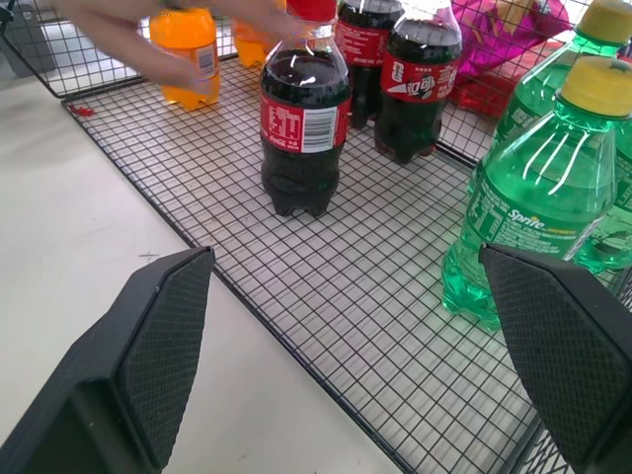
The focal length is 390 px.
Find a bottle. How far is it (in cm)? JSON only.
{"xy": [545, 192], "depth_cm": 18.5}
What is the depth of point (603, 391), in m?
0.061
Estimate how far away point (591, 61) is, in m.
0.163
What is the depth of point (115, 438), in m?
0.060
